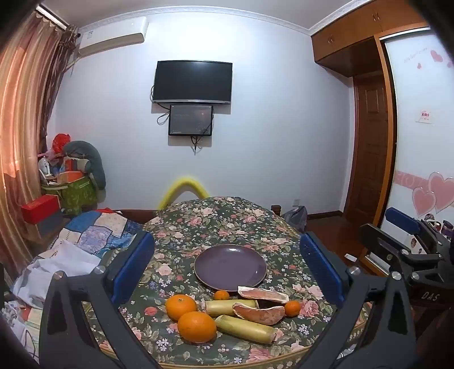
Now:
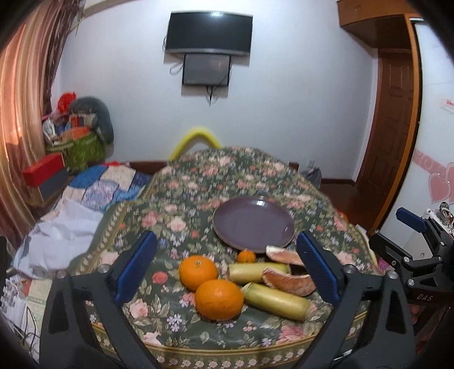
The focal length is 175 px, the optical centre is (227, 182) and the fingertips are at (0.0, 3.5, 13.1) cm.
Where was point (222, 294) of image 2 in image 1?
[197, 321]
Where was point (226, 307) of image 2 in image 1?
[201, 332]
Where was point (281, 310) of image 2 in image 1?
[250, 336]
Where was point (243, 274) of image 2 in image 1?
[218, 309]
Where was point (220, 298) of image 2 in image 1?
[195, 324]
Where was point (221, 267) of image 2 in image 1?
[200, 304]
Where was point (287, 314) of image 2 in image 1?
[255, 339]
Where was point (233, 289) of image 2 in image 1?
[207, 318]
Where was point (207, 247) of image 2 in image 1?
[189, 288]
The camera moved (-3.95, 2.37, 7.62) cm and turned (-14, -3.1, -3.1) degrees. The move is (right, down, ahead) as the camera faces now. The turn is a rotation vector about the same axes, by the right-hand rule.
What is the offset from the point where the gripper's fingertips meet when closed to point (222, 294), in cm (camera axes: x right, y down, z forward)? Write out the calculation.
Match in image 1: (197, 321)
Lens distortion: too large to triangulate
Estimated depth ≈ 18.6 cm
Right of the camera ≈ -0.7 cm
Down from the camera ≈ 13.9 cm
From the fingertips = (right, down, depth) - fingertips = (-0.7, 13.9, 18.6) - (0.0, 3.5, 13.1) = (-0.7, 10.4, 5.5) cm
Is that point where the fingertips would close? no
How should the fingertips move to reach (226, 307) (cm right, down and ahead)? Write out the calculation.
Match in image 1: (201, 332)
Lens distortion: too large to triangulate
Estimated depth ≈ 17.5 cm
Right of the camera ≈ -0.1 cm
Down from the camera ≈ 15.4 cm
From the fingertips = (right, down, depth) - fingertips = (-0.1, 15.4, 17.5) - (0.0, 3.5, 13.1) = (-0.1, 11.9, 4.4) cm
Is that point where the fingertips would close? no
